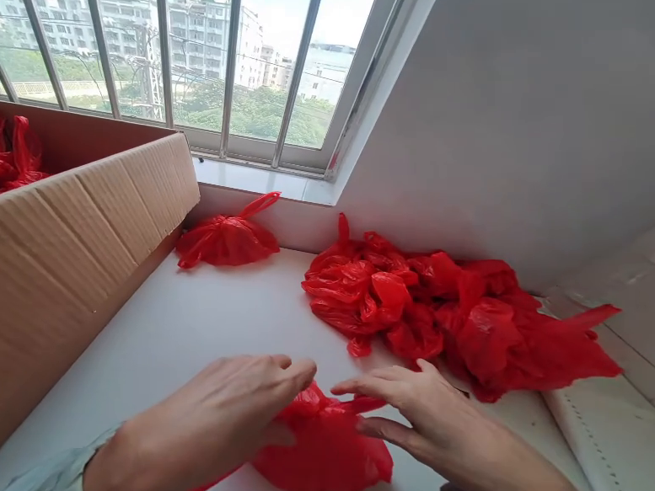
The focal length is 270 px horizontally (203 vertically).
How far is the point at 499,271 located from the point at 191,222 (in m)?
0.60

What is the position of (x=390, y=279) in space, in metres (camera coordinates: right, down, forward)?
(0.076, 0.055, 0.370)

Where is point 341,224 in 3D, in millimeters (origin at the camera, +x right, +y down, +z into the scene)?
(23, -56, 522)

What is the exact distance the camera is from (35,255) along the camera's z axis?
0.16 m

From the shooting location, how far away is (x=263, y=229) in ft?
1.66

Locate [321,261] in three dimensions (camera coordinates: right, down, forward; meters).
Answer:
(-0.016, 0.037, 0.512)

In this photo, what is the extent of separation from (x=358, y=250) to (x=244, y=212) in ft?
0.82

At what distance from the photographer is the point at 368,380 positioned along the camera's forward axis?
0.25 m

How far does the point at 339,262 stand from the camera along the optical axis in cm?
50.6

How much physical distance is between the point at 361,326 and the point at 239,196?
367 mm

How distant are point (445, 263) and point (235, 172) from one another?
508mm

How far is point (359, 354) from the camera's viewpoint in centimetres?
40.9

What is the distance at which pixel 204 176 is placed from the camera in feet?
2.03

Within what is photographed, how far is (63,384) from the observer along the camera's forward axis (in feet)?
0.95

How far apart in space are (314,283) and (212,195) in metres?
0.30

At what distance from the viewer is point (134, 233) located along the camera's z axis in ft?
0.87

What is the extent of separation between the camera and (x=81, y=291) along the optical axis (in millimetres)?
202
